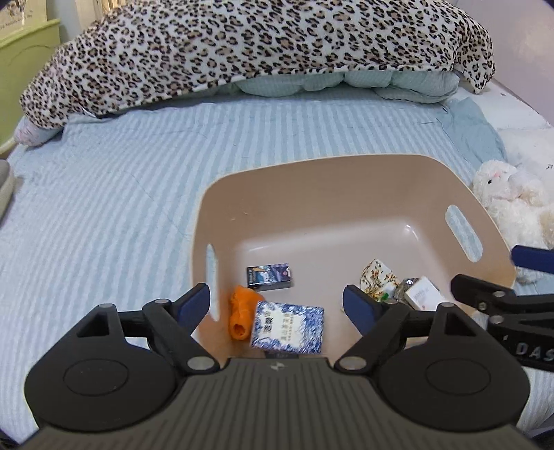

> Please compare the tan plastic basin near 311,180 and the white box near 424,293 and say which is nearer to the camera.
the white box
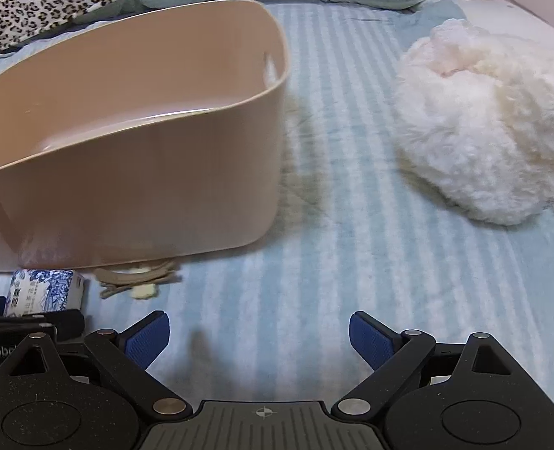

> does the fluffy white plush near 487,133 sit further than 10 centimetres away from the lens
yes
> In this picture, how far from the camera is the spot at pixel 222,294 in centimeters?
about 19.3 centimetres
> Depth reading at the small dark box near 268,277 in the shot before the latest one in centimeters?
about 28.8 centimetres
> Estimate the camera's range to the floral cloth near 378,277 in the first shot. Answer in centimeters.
about 28.6 centimetres
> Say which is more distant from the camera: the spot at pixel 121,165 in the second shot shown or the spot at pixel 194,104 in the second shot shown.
the spot at pixel 194,104 in the second shot shown
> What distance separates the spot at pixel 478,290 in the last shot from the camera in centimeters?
about 19.1 centimetres
